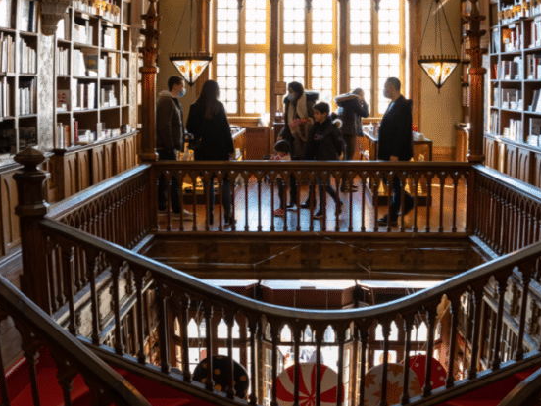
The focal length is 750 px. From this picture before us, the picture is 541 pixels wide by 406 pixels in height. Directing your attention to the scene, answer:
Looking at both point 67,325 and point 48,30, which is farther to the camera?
point 48,30

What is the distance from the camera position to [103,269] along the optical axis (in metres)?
5.44

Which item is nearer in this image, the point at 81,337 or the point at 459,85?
the point at 81,337

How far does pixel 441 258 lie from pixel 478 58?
1.83 m

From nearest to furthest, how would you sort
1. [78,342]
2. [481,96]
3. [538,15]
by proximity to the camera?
1. [78,342]
2. [481,96]
3. [538,15]

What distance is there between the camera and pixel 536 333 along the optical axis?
4.48 m

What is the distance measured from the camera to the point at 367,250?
22.2 feet

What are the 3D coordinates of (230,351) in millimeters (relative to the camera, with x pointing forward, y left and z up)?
(3944, 209, -783)

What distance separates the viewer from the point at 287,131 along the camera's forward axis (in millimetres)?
8183

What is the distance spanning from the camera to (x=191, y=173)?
6.85 meters

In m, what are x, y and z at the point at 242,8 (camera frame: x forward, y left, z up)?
(13.98, 0.50, 3.53)

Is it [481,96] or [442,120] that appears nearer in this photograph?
[481,96]

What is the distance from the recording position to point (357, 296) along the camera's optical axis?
22.0 ft

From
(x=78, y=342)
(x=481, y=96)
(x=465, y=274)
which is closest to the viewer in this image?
(x=78, y=342)

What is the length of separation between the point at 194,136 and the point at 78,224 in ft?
9.25

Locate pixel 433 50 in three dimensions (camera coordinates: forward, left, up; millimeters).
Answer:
(13506, -2925, 2722)

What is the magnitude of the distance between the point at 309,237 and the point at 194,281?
3104 millimetres

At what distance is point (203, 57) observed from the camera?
8128 millimetres

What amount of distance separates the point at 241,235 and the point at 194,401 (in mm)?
2896

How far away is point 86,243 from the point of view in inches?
153

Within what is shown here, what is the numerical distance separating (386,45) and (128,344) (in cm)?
1015

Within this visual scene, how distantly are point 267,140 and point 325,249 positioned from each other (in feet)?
21.9

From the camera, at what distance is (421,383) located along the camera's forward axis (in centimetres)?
522
